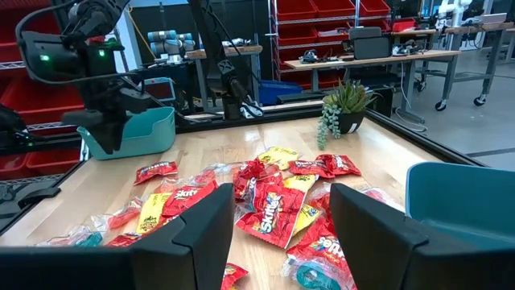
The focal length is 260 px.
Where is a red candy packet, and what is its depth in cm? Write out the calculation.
Pixel: (163, 168)
Edges: (136, 176), (176, 165)
Size in the image = √((176 − 136)² + (176 − 165)²) = 41 px
Real size ≈ 7.7 cm
Distance from the camera = focal length × real size ÷ size in the image = 260 × 7.7 ÷ 41 = 48.8 cm
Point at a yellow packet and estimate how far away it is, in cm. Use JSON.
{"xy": [153, 206], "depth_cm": 38.3}
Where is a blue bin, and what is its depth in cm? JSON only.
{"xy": [156, 140], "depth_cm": 60.2}
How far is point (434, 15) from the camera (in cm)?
284.8
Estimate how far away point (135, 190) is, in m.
0.462
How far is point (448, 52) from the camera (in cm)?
237.5
